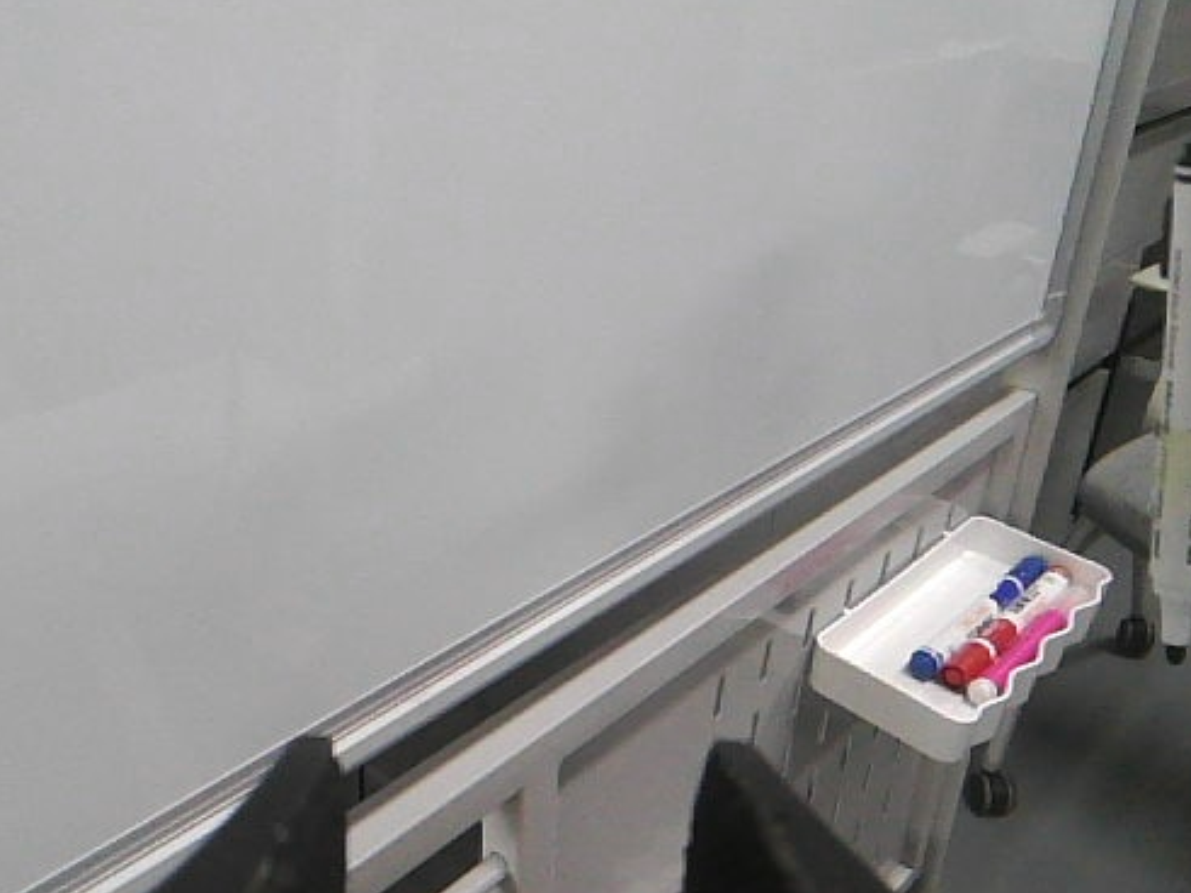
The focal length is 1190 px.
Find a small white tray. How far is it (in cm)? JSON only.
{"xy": [859, 653], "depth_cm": 63.0}
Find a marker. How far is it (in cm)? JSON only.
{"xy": [925, 663], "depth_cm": 62.0}
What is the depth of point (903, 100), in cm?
47.7
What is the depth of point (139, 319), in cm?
24.7
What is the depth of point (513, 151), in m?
0.316
